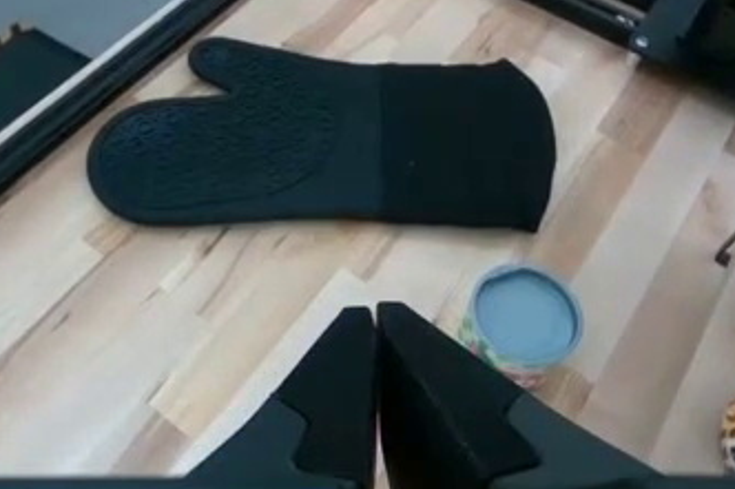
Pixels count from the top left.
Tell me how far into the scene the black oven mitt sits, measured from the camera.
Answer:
approximately 527 mm
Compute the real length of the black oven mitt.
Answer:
approximately 336 mm
